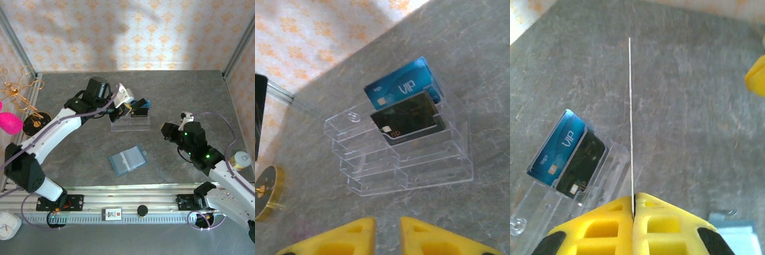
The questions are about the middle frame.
Query: how far do the fingers have to go forward to get to the stand seen at (x=402, y=172)
Result: 0.220 m ahead.
Query: Is the stand seen at (x=402, y=172) right of the gripper or left of it?
Result: That's right.
